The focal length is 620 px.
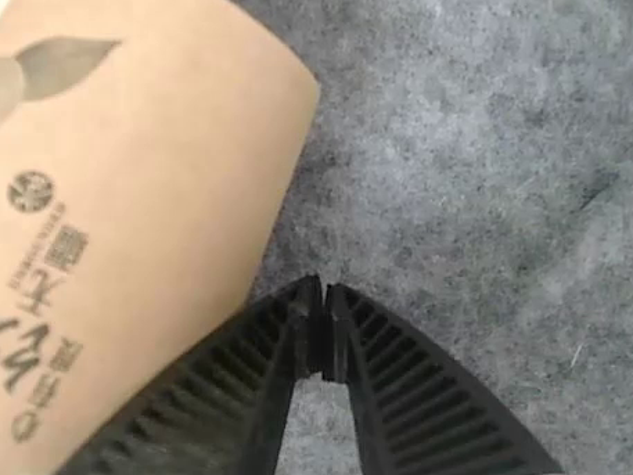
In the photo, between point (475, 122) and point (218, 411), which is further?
point (475, 122)

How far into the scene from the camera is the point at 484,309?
148 mm

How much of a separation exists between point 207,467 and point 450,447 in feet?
0.105

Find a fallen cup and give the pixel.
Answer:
[92,187]

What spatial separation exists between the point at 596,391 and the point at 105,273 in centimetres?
11.6

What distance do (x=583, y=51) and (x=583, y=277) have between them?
0.055m

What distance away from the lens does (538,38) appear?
14.4 centimetres

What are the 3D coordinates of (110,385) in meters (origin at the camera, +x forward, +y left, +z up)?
(0.094, 0.029, -0.021)

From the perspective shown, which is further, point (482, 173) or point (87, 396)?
point (482, 173)

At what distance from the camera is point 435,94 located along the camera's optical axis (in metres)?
0.146

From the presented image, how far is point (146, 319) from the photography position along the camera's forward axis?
9.9 centimetres

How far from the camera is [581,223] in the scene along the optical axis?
146mm

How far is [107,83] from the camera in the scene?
9.3 centimetres

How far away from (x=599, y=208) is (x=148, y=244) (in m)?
0.106

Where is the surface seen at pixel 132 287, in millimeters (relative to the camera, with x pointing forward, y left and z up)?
(97, 27, -7)

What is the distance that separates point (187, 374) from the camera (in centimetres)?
9.7

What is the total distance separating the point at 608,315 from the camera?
5.80 inches

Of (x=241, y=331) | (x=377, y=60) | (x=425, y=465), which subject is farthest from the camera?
(x=377, y=60)
